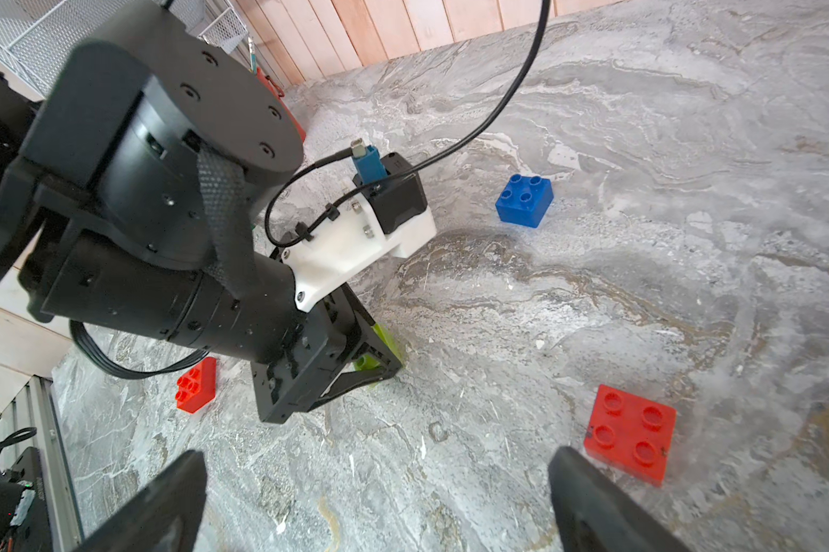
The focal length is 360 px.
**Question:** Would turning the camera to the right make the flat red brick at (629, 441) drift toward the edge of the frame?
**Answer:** no

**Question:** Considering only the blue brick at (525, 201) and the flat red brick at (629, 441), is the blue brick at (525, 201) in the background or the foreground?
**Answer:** the background

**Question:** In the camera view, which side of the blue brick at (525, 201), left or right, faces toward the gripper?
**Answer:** left

